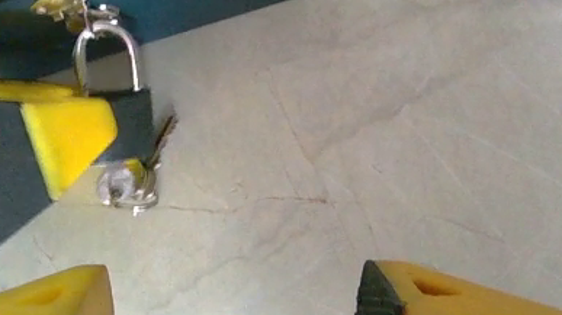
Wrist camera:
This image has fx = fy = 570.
1. Suppose a sheet of paper hides the photo's left half. Would most of the thin key at <159, 141> be hidden? Return JSON.
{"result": "yes"}
2. If the left and right halves of the photo were swapped, would the thin key at <159, 141> end up in the right half? Return JSON.
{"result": "yes"}
